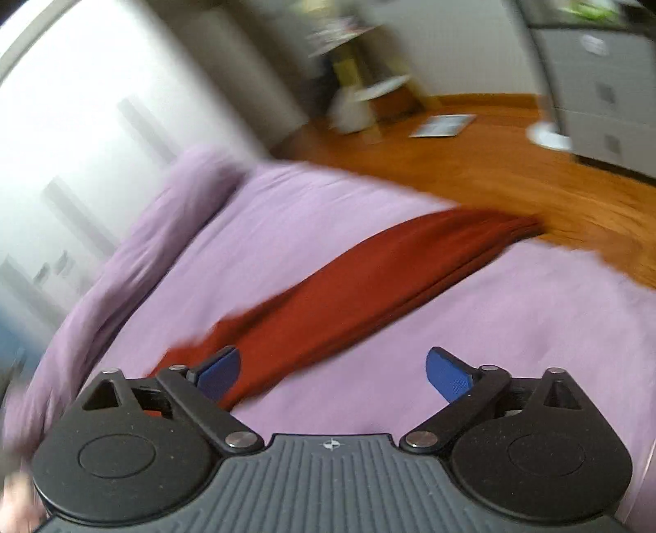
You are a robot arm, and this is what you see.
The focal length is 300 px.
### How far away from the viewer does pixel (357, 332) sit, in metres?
0.24 metres

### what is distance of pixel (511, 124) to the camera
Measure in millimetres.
1195 millimetres

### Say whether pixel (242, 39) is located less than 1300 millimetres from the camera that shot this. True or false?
false

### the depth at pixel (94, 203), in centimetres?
167 centimetres

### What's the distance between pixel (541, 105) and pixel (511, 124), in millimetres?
230 millimetres

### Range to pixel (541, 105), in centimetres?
110 centimetres

